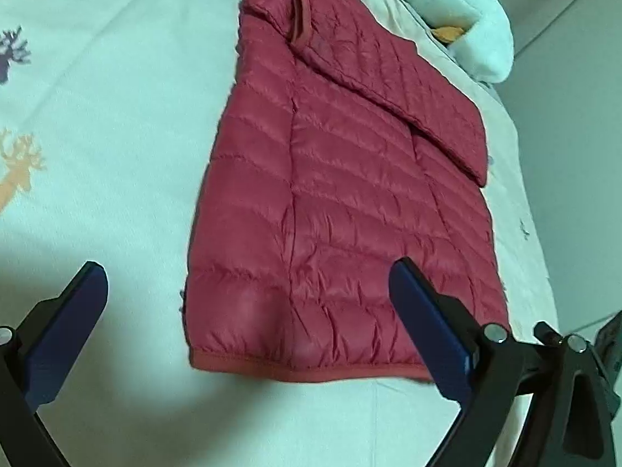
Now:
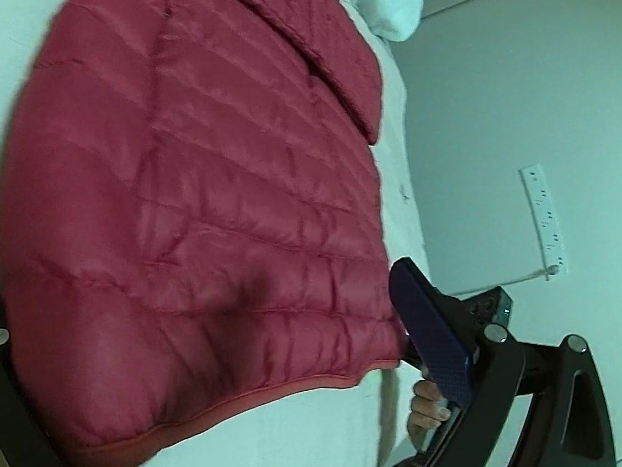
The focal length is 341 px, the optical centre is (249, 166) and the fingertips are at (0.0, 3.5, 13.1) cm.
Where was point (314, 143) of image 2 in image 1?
[416, 191]
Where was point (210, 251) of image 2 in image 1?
[335, 265]
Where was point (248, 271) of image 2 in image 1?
[363, 278]
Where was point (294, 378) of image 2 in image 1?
[398, 361]
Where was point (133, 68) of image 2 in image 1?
[277, 153]
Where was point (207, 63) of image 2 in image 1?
[327, 141]
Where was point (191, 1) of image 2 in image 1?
[309, 97]
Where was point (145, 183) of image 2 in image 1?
[288, 223]
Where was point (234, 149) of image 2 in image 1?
[351, 199]
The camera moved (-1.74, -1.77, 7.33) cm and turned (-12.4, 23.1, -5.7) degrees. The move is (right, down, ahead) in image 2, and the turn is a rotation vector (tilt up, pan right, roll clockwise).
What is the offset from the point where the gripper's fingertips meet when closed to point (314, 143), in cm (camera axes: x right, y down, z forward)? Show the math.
Same point in image 1: (416, 191)
Lens distortion: too large to triangulate
Depth by eye ~ 23.2 cm
Right of the camera = (x - centre x) * depth / focal length = (314 - 249) * 23.2 / 341 = 4.4 cm
Down from the camera = (y - centre y) * depth / focal length = (143 - 166) * 23.2 / 341 = -1.6 cm
From the fingertips = (right, down, depth) - fingertips = (4.4, -1.6, 23.2) - (0.0, 3.5, 13.1) = (4.4, -5.1, 10.1) cm
Would the fingertips close on that exact spot? no
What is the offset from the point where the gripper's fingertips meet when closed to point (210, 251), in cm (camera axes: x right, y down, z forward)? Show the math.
Same point in image 1: (335, 265)
Lens distortion: small
Corrected for the turn = (335, 265) rotated by (12.4, -23.1, 5.7) degrees = (188, 188)
Shift in y = 188 - 251 = -63 px
Pixels from centre = 188 - 166 = 22 px
Depth = (focal length * move down - pixels from centre * move ahead) / shift = (341 * (-1.77) - 22 * 7.33) / (-63) = (-603.57 - 161.26) / (-63) = -764.83 / (-63) = 12.1 cm
Right of the camera = (x - centre x) * depth / focal length = (210 - 249) * 12.1 / 341 = -1.4 cm
Down from the camera = (y - centre y) * depth / focal length = (251 - 166) * 12.1 / 341 = 3.0 cm
From the fingertips = (right, down, depth) - fingertips = (-1.4, 3.0, 12.1) - (0.0, 3.5, 13.1) = (-1.4, -0.5, -1.0) cm
Would the fingertips close on that exact spot? yes
